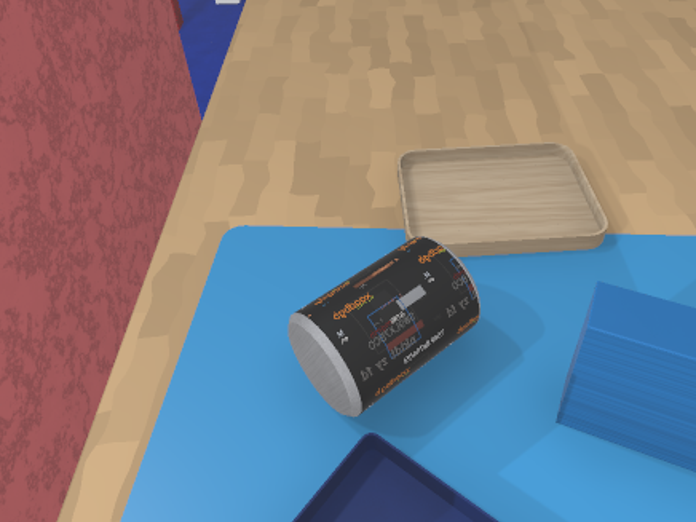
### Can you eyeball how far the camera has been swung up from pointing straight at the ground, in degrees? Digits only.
43

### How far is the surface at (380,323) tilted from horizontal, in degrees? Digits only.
29

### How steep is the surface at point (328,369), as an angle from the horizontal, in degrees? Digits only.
89

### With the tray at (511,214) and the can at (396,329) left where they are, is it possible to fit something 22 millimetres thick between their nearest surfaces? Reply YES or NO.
YES.

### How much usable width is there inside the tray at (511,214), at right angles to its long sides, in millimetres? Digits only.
123

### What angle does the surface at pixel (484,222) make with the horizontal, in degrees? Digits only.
0

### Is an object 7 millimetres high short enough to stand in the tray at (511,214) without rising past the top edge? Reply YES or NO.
YES.

